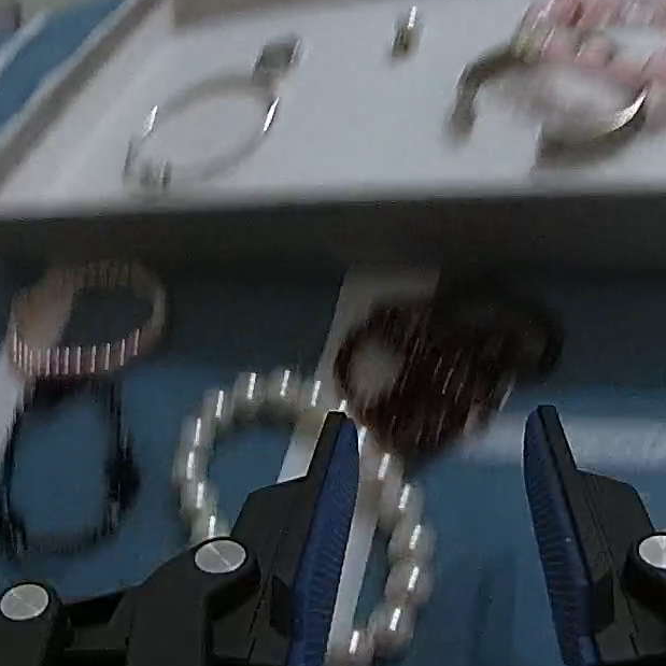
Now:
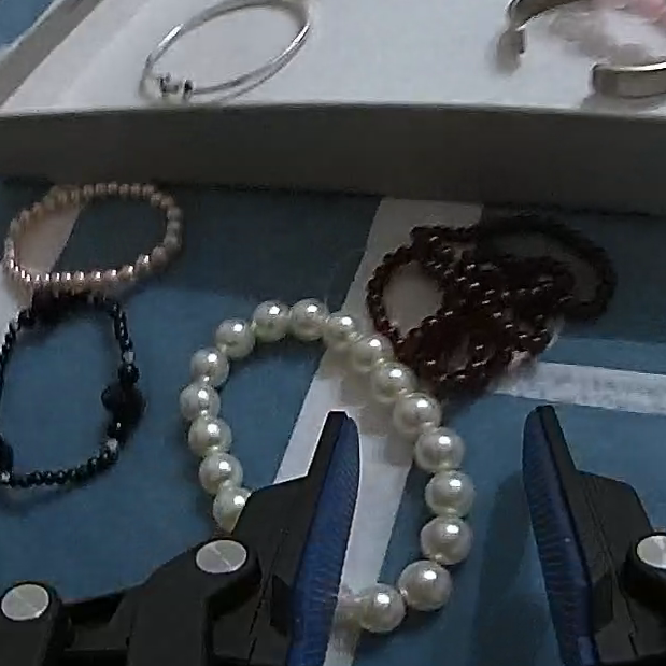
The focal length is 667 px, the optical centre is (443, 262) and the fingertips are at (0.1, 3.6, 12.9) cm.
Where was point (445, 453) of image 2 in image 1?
[404, 512]
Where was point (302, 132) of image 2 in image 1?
[272, 212]
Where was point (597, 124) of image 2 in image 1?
[544, 187]
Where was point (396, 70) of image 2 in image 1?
[359, 145]
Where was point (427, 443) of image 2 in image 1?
[388, 506]
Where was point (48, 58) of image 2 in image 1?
[39, 145]
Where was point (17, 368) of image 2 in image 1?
[25, 445]
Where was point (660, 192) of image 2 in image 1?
[602, 250]
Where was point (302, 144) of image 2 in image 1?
[268, 230]
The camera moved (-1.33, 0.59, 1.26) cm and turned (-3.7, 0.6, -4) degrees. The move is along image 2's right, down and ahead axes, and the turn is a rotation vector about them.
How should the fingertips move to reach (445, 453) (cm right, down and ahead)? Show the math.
Match in image 1: (404, 512)
Lens distortion: small
With the camera's turn undone = (404, 512) rotated by (3.7, -0.6, 4) degrees = (382, 461)
Parallax in x = 382 - 445 = -63 px
Pixels from centre = 382 - 443 = -61 px
Depth = (focal length * move right - pixels from centre * move ahead) / parallax = (667 * (-1.33) - (-61) * 1.26) / (-63) = (-887.11 - (-76.86)) / (-63) = -810.25 / (-63) = 12.9 cm
Right of the camera = (x - centre x) * depth / focal length = (445 - 443) * 12.9 / 667 = 0.0 cm
Down from the camera = (y - centre y) * depth / focal length = (453 - 262) * 12.9 / 667 = 3.7 cm
From the fingertips = (right, down, depth) - fingertips = (0.0, 3.7, 12.9) - (0.1, 3.6, 12.9) = (-0.1, 0.1, 0.0) cm
Between the fingers? yes
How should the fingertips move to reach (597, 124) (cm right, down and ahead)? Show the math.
Match in image 1: (544, 187)
Lens distortion: too large to triangulate
Estimated depth ≈ 13.9 cm
Right of the camera ≈ 3.3 cm
Down from the camera ≈ -3.0 cm
From the fingertips = (right, down, depth) - fingertips = (3.3, -3.0, 13.9) - (0.1, 3.6, 12.9) = (3.2, -6.6, 1.0) cm
Between the fingers? no
